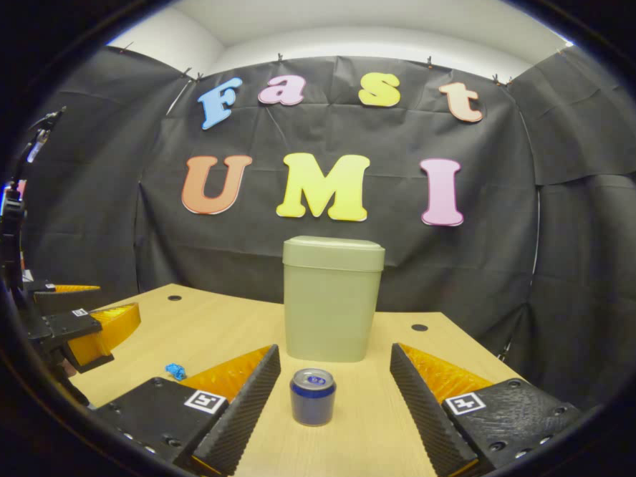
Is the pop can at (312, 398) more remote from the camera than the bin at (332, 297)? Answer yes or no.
no
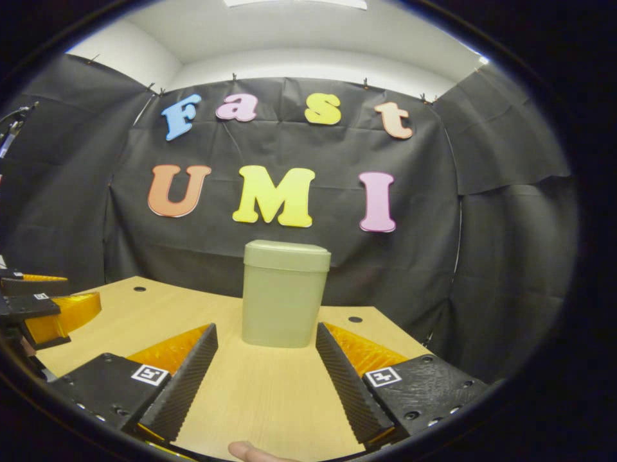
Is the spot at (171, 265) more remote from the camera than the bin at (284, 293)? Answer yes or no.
yes
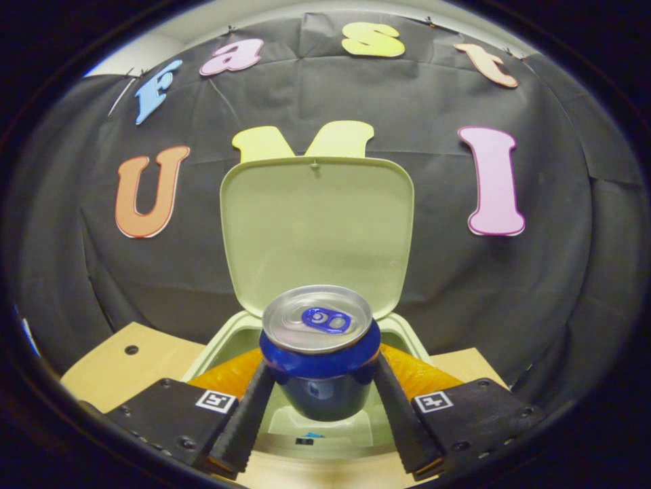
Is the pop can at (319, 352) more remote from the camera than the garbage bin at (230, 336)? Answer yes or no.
no
